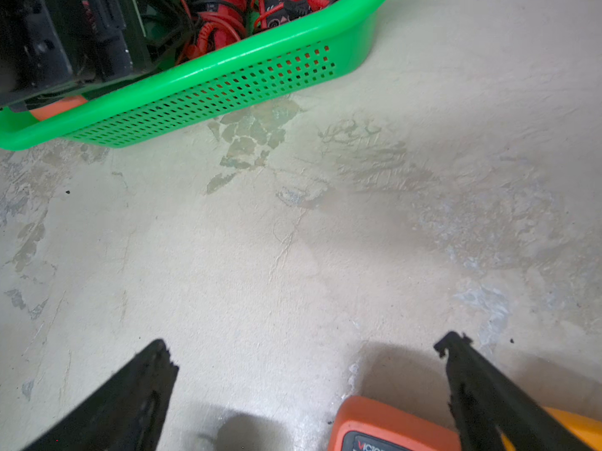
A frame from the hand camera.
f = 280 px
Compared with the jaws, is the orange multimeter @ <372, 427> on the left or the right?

Right.

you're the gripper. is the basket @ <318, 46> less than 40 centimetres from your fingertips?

Yes.

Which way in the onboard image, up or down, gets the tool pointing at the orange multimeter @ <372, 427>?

Down.

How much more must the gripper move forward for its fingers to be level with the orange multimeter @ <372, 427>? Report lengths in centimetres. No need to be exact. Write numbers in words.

Two centimetres.

